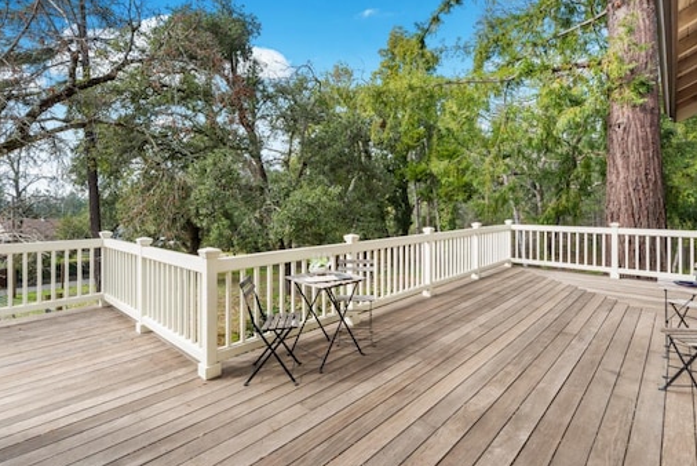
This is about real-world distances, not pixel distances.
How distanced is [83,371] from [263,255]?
1.74m

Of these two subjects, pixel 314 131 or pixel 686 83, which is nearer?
pixel 686 83

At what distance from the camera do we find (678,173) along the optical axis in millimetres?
11645

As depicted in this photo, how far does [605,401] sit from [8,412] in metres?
4.04

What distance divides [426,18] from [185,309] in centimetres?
992

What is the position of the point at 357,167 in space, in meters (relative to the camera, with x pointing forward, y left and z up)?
(12.64, -0.26, 2.03)

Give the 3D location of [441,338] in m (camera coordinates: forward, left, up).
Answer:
(4.31, -0.95, -1.07)

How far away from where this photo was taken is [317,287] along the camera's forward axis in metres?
3.48

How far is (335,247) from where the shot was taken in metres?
4.47

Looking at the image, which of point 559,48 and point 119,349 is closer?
point 119,349

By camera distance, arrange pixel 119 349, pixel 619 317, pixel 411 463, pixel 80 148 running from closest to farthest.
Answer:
pixel 411 463 → pixel 119 349 → pixel 619 317 → pixel 80 148

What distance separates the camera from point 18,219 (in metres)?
6.10

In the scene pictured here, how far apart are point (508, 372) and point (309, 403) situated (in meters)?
1.67

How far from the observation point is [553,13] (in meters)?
9.58

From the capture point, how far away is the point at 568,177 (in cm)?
1144

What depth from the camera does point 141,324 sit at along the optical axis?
14.3 ft

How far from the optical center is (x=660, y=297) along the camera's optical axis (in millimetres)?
6090

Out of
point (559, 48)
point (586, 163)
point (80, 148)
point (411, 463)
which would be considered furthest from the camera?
point (586, 163)

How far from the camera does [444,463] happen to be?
2.24 meters

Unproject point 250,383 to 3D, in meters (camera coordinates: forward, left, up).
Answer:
(3.20, 0.76, -1.15)

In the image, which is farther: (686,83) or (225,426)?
(686,83)

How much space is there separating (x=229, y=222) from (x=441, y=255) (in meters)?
5.10

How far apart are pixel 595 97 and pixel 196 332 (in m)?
7.93
